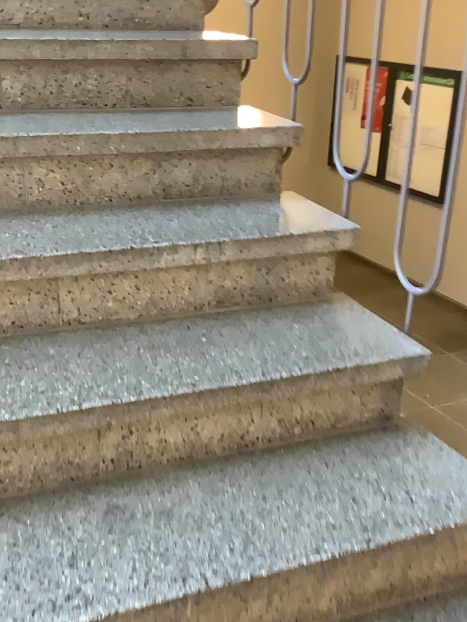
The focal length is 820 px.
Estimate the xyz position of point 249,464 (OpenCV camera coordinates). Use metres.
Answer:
(0.03, 0.28, 1.50)

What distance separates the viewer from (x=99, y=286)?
1.60 metres

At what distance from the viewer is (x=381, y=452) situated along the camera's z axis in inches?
61.3

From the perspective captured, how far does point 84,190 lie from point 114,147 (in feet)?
0.39

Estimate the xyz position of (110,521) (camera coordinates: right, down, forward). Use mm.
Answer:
(-196, 338, 1304)

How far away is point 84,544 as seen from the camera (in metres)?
1.25

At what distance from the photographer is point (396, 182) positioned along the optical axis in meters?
1.65

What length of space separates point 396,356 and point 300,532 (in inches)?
17.6

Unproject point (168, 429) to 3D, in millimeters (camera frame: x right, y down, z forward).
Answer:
(-111, 203, 1403)

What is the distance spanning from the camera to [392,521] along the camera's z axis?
4.36 ft

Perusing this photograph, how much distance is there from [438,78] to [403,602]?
0.93 metres

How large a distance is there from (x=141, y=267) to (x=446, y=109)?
637mm

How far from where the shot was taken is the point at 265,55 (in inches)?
81.9

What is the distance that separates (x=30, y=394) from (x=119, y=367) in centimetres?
18

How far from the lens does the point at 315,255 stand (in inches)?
69.5

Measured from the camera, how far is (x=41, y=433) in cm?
132

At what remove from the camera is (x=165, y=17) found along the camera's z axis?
231cm
